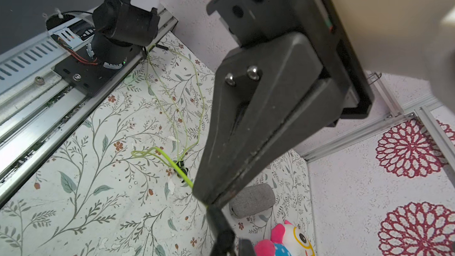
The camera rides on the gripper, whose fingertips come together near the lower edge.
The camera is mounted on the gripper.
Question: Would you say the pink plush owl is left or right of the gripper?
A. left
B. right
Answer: B

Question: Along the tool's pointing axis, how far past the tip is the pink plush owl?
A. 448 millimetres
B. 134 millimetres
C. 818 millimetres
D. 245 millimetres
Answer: D

